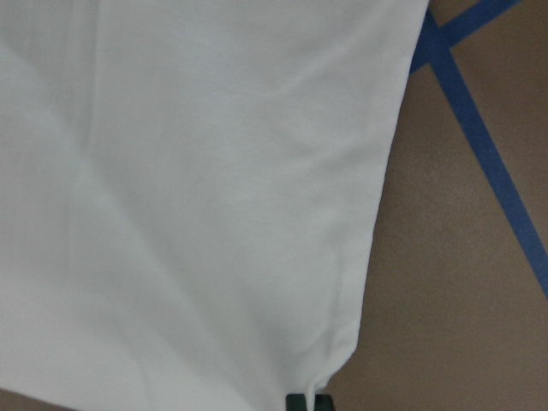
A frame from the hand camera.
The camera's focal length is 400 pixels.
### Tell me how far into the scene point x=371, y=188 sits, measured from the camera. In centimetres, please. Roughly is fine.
19 cm

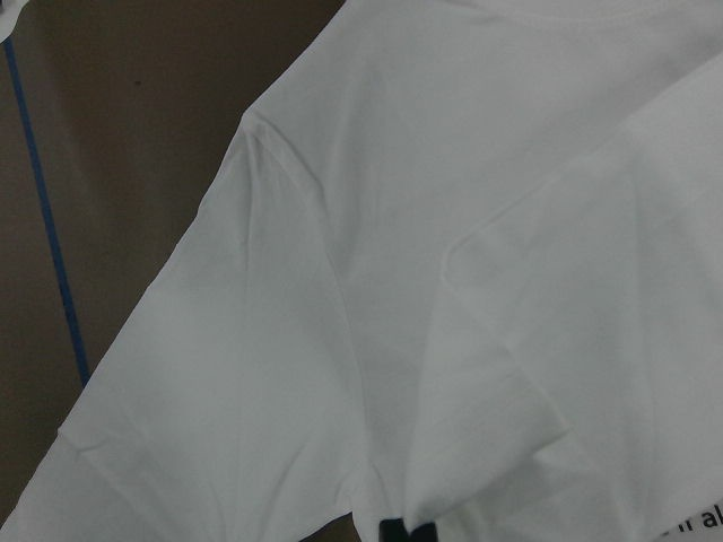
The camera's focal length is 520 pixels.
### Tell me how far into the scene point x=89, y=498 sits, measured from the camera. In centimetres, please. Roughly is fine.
39 cm

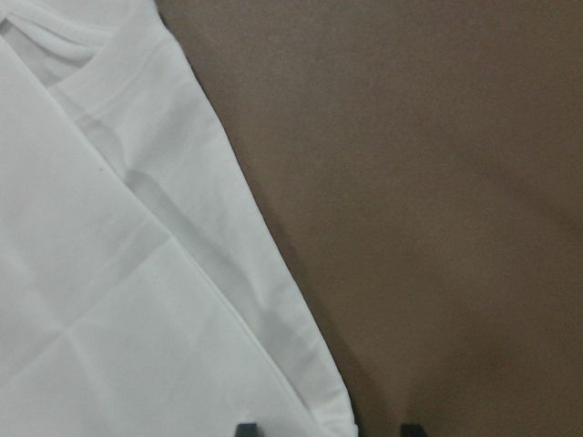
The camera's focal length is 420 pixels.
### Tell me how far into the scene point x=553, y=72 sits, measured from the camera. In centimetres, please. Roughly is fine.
15 cm

